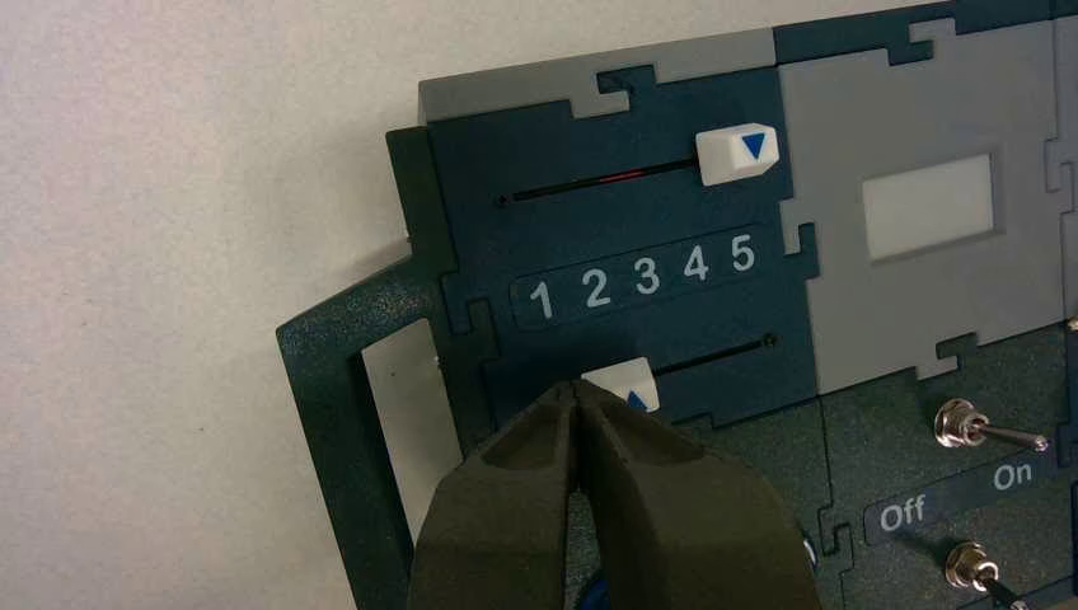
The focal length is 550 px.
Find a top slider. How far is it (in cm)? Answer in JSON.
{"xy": [735, 153], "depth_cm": 13.7}
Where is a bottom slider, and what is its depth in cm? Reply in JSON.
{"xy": [622, 378], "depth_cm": 14.7}
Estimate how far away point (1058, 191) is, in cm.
18.0
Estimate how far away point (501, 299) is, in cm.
14.3
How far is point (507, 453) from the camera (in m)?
0.094
